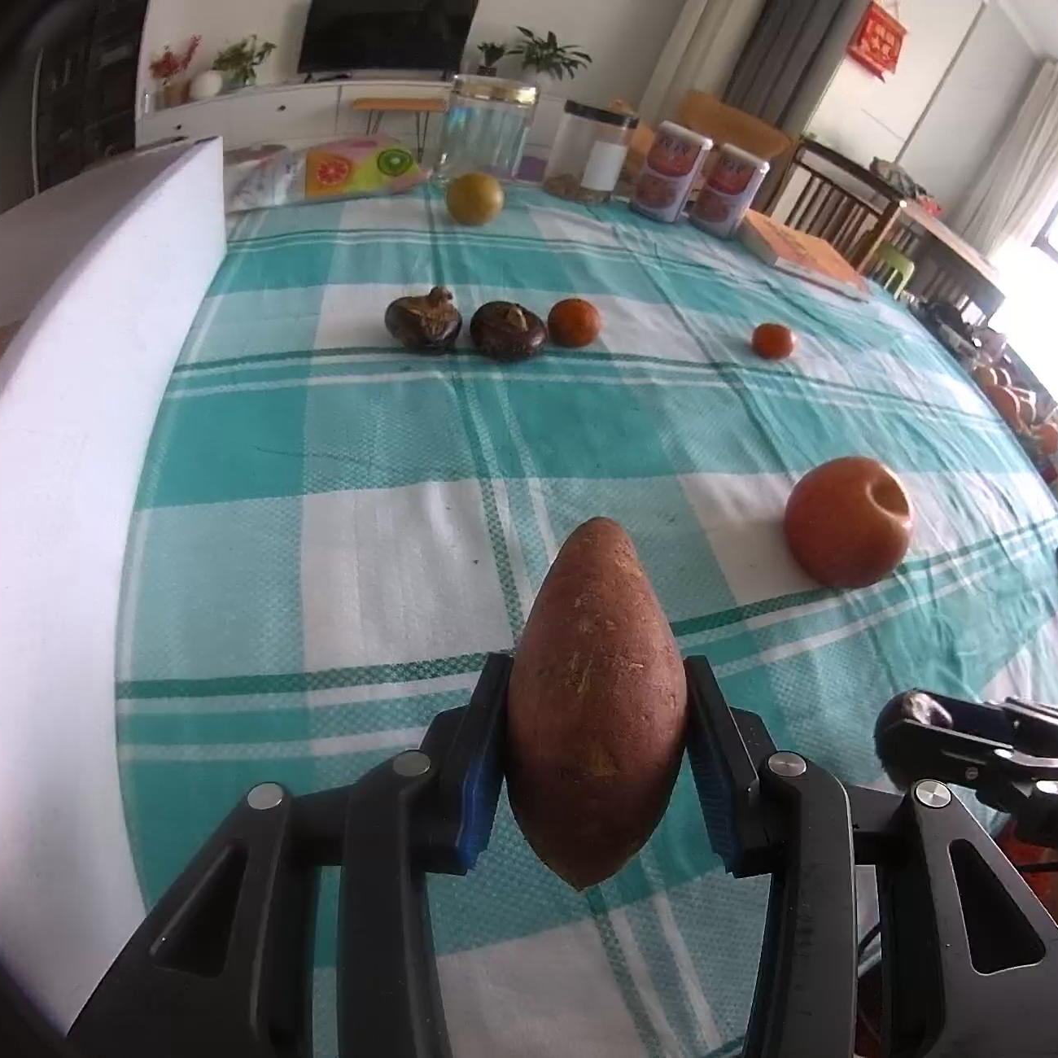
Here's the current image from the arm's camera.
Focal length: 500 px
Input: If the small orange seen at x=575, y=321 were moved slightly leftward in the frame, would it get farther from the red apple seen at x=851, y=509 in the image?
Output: yes
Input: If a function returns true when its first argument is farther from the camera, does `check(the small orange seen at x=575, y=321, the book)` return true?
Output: no
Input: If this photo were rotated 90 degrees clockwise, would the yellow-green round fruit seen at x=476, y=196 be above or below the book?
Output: above
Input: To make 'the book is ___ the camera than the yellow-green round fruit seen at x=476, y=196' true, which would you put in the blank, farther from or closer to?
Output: farther from
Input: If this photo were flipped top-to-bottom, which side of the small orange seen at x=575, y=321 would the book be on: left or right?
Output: right
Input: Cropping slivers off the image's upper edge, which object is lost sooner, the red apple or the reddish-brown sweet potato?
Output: the red apple
